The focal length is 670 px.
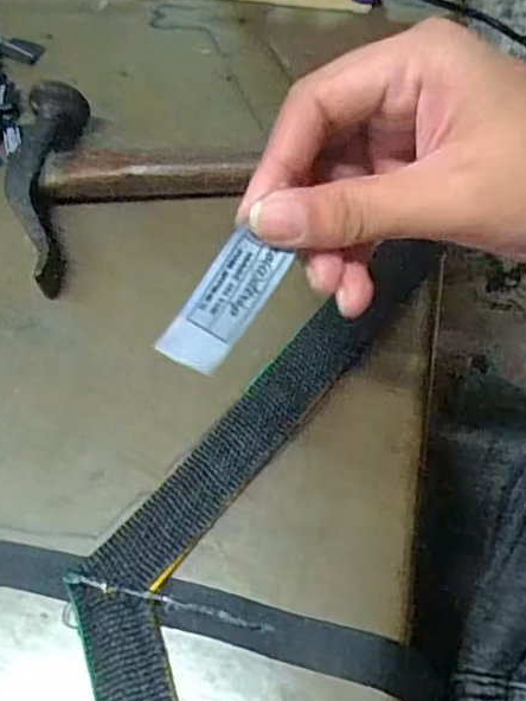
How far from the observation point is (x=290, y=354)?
0.969 feet

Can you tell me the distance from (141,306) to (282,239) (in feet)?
0.452

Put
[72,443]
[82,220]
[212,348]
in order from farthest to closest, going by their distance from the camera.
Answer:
[82,220] > [72,443] > [212,348]

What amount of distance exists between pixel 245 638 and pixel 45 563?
82mm

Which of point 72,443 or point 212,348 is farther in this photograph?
point 72,443

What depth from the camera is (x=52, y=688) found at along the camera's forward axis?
0.245 m

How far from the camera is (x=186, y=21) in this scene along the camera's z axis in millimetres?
426

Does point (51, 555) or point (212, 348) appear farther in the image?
point (51, 555)

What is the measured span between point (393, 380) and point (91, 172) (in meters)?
0.180

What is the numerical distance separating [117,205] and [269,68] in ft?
0.424

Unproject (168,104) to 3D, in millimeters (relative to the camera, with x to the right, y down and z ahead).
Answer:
(-55, -145, 387)

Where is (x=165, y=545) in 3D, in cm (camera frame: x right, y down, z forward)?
(-3.8, 7.4, 26.2)

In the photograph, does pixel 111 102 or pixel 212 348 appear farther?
pixel 111 102

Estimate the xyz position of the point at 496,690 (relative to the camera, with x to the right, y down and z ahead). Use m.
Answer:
(0.114, 0.166, 0.346)

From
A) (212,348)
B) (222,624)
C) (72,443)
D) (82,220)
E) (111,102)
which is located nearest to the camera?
(212,348)

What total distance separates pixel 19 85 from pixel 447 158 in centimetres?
30.6

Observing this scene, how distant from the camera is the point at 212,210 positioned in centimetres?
34.6

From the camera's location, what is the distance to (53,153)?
1.114 feet

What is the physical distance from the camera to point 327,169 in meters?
0.221

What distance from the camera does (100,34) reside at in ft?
1.379

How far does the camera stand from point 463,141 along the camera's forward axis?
0.608 ft

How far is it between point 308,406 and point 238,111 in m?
0.185

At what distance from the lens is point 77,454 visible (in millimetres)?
284
